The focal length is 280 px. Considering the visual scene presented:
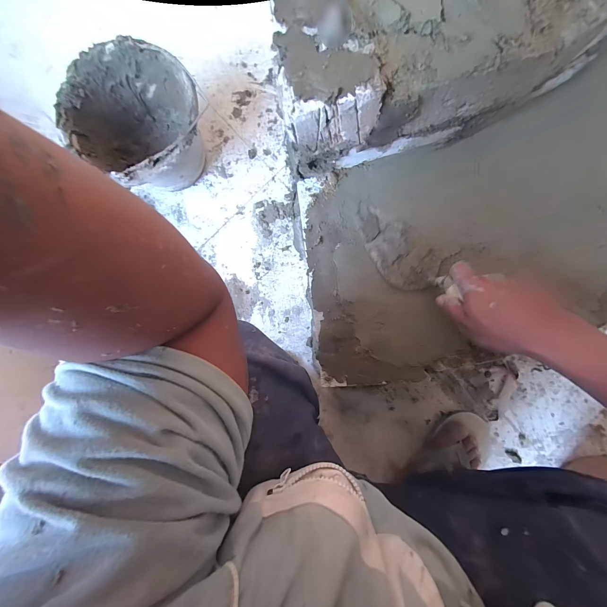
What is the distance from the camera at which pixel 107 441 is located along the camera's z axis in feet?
0.414

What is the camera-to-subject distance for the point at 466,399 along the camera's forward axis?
57.2 centimetres

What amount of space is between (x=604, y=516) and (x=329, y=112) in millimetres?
461

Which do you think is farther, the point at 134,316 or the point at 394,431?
the point at 394,431

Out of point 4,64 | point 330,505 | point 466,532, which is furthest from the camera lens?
point 4,64

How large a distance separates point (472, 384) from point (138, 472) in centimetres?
61.4

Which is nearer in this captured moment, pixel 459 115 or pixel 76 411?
pixel 76 411

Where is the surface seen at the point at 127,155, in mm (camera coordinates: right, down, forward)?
(-379, -319, 610)

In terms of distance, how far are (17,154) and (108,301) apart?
53mm

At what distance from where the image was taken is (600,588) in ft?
0.702

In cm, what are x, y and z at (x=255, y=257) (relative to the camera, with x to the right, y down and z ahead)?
(-10.8, -10.2, 63.0)

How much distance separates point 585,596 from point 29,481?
376 mm

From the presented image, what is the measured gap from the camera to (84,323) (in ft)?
0.364

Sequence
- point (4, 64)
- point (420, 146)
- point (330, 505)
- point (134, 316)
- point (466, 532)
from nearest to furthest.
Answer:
point (134, 316) < point (330, 505) < point (466, 532) < point (420, 146) < point (4, 64)

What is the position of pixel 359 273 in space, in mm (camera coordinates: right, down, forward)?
(89, -47, 444)

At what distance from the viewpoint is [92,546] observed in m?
0.112

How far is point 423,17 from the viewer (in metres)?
0.306

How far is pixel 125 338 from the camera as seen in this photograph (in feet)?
0.437

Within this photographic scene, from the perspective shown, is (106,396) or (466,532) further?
(466,532)

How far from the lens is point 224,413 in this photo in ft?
0.563

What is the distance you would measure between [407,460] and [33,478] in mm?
619

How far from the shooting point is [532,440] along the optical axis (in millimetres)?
559

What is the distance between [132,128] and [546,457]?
1.078 metres
